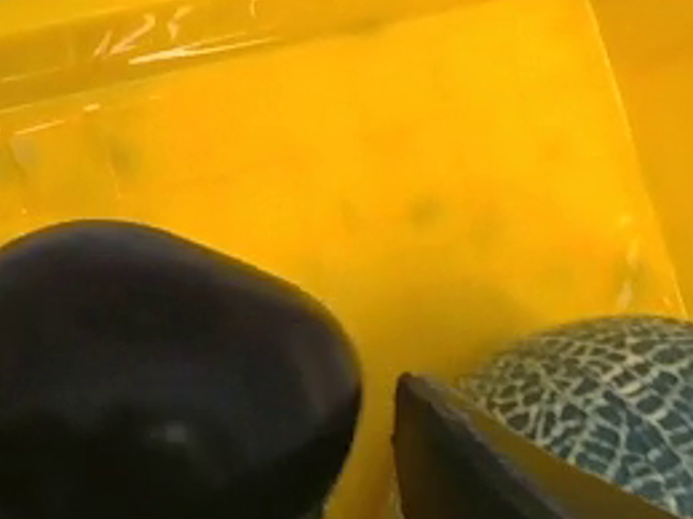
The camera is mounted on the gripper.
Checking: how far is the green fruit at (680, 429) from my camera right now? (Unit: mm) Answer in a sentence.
That's 229 millimetres.
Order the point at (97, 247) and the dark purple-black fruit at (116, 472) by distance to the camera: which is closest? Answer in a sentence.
I'd say the dark purple-black fruit at (116, 472).
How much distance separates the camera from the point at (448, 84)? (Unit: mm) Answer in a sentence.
I'd say 333 millimetres.
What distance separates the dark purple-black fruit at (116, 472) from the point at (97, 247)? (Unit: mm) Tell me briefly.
roughly 34 millimetres
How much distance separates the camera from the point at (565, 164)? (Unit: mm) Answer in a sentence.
It's 346 millimetres away.
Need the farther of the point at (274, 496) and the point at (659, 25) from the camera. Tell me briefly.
Probably the point at (659, 25).
